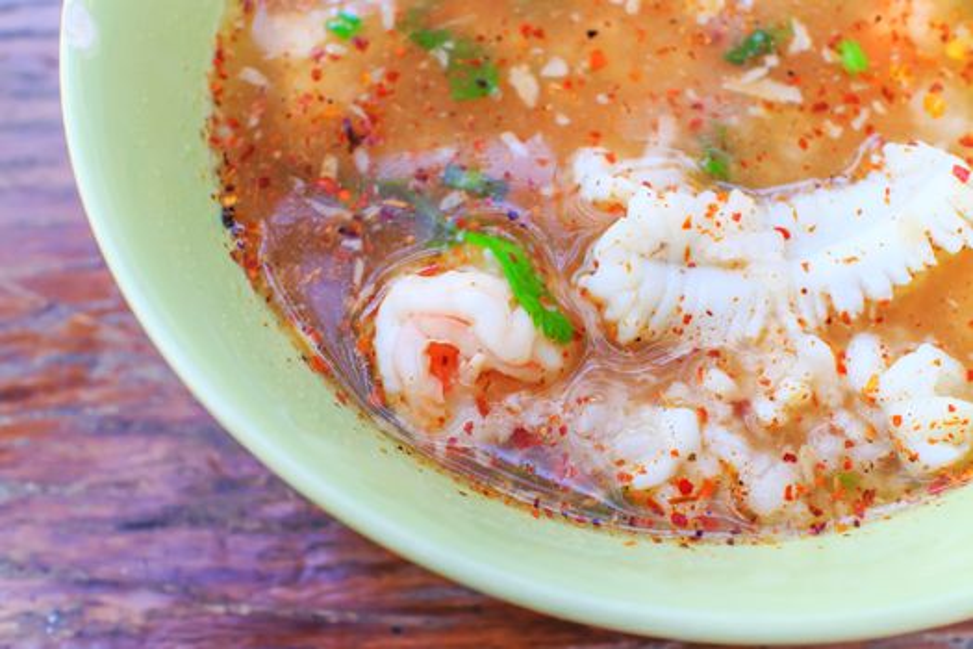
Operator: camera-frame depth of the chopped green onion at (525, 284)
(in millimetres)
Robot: 228 mm
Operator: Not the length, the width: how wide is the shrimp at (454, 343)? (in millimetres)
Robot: 25 mm
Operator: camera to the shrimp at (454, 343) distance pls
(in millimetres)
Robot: 225 mm
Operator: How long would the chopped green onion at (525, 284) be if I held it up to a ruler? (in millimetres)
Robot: 20 mm
